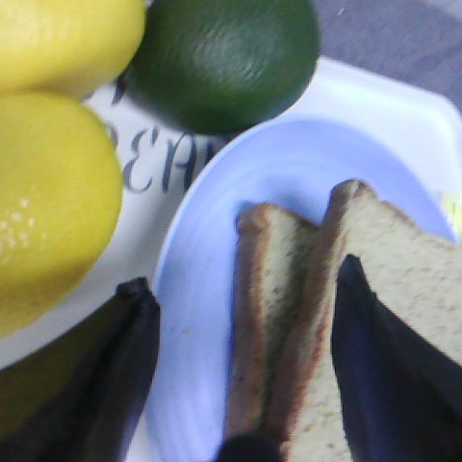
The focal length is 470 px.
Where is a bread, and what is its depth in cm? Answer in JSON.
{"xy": [277, 240], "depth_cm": 21.6}
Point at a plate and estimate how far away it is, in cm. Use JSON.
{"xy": [288, 163], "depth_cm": 26.2}
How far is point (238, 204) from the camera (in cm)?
24.0
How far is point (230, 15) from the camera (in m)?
0.189
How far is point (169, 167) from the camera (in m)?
0.226
